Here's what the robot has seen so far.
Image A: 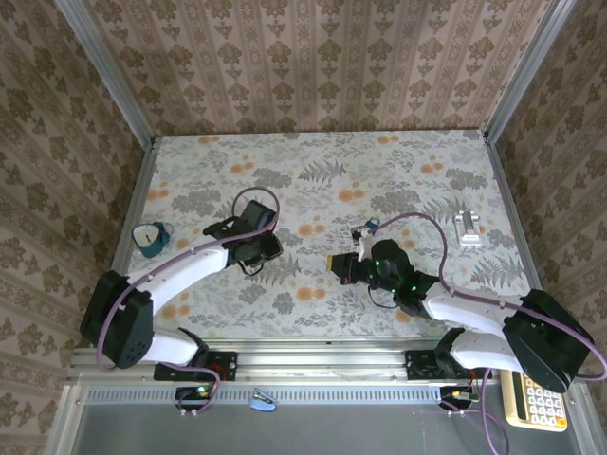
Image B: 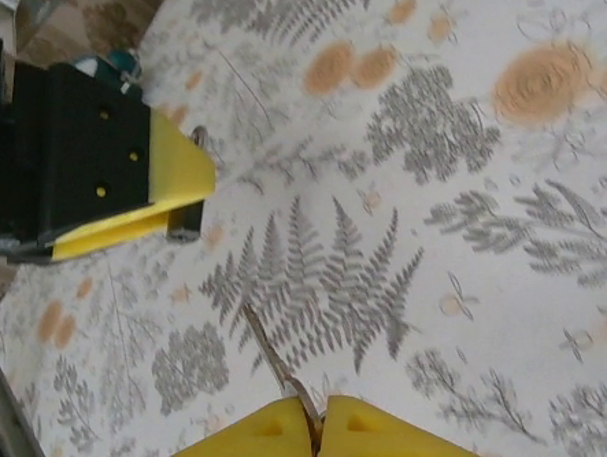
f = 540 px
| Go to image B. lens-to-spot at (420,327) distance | 223 mm |
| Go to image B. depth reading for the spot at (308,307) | 270 mm |
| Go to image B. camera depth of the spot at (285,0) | 422 mm |
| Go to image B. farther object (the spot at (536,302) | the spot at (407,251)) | The spot at (407,251) |
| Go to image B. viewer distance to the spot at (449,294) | 220 mm |
